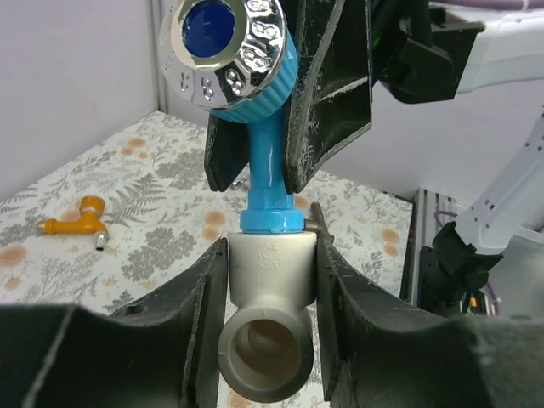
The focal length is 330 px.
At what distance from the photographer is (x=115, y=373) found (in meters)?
0.04

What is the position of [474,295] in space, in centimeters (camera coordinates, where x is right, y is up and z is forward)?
(34.7, -15.9, 57.9)

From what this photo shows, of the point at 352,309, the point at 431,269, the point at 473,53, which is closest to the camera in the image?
the point at 352,309

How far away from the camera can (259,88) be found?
100 mm

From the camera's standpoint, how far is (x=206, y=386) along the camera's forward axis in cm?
8.8

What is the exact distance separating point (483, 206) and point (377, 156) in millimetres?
373

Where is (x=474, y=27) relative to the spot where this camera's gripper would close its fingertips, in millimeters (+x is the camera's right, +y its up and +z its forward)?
(147, 150, 92)

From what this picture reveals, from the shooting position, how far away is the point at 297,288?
0.12 metres

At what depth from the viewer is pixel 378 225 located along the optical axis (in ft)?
2.30

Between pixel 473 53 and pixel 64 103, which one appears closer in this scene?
pixel 473 53

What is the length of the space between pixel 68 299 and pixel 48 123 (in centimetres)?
35.5

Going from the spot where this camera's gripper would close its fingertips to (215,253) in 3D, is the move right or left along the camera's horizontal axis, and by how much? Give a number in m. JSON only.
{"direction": "left", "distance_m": 0.021}

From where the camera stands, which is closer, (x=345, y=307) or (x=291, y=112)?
(x=345, y=307)

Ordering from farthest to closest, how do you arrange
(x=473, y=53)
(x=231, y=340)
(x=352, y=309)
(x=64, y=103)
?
(x=64, y=103), (x=473, y=53), (x=231, y=340), (x=352, y=309)

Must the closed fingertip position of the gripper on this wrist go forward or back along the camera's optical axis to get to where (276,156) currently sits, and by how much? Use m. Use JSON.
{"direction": "back", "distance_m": 0.023}

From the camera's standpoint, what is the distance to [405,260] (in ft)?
2.11

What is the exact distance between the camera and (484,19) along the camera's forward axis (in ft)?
0.83

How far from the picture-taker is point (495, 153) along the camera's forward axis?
2.348ft

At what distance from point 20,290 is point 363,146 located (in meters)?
0.72

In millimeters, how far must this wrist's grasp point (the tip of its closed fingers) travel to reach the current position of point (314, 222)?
499

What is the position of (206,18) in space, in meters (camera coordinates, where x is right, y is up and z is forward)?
(-0.022, 0.057, 0.101)

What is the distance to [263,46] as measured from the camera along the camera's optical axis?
0.10 meters

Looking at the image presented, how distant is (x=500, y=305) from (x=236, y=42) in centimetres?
68.8

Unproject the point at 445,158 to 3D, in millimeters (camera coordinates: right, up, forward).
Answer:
(387, 106, 759)

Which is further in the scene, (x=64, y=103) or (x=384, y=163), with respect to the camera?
(x=384, y=163)

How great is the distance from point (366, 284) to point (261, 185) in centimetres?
5.5

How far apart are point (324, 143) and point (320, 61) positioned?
34mm
